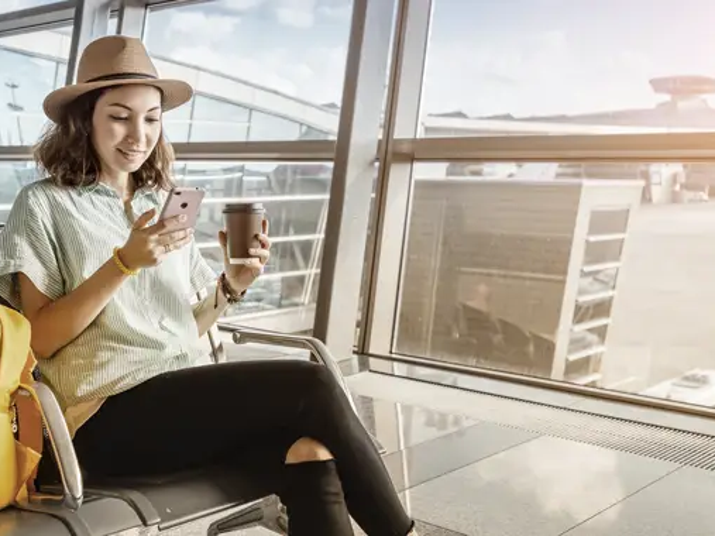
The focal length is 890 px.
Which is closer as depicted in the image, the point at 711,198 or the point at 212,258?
the point at 711,198

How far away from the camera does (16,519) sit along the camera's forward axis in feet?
4.43

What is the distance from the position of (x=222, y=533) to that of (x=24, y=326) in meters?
0.97

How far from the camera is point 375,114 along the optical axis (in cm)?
450

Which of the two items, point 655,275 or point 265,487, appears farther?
point 655,275

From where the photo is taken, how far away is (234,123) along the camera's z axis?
17.7 feet

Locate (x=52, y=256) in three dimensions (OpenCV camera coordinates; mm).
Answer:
(-575, -23, 1650)

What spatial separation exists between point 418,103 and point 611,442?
82.5 inches

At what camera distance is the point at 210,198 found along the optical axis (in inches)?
215

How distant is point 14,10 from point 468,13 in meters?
3.94

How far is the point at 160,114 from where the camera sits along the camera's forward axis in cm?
184

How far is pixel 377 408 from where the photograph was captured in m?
3.64

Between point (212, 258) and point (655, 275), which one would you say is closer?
point (655, 275)

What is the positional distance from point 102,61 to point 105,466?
793mm

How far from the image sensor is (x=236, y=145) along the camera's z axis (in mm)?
5025

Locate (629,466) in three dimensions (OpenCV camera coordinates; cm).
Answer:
(92, 67, 305)

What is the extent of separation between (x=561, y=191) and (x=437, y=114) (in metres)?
0.78

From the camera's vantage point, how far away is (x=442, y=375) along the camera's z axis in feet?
14.2

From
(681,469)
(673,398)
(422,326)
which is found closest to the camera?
(681,469)

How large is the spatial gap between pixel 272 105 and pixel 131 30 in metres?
1.37

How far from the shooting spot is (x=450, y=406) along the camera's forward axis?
376 centimetres

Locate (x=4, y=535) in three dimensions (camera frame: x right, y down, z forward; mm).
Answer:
(-520, 394, 1286)

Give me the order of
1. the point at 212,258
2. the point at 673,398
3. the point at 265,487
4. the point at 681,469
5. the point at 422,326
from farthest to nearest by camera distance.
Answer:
the point at 212,258, the point at 422,326, the point at 673,398, the point at 681,469, the point at 265,487
